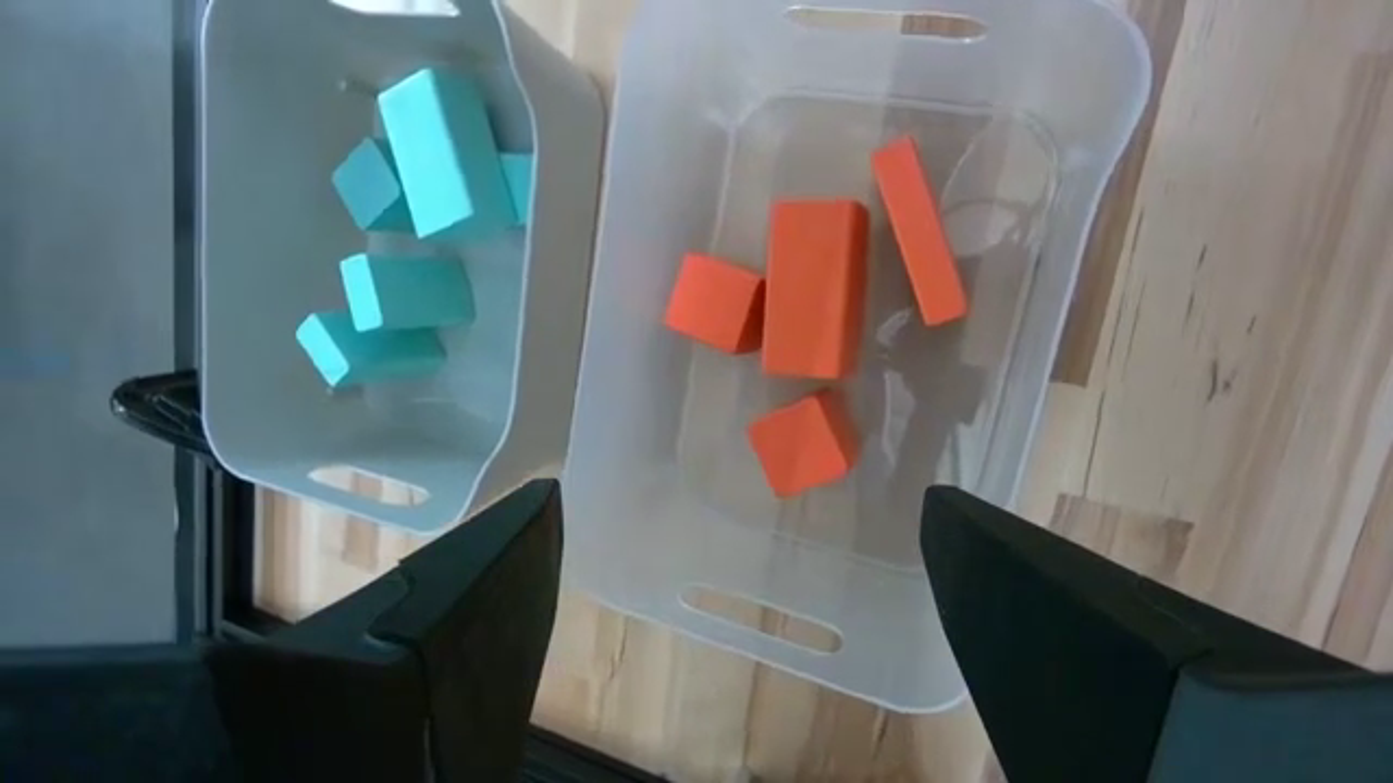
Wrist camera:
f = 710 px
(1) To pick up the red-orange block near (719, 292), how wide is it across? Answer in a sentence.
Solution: A grasp on the red-orange block near (719, 292) requires a jaw opening of about 3.5 centimeters.
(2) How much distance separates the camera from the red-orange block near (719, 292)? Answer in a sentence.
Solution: The z-distance from the camera to the red-orange block near (719, 292) is 25.7 centimeters.
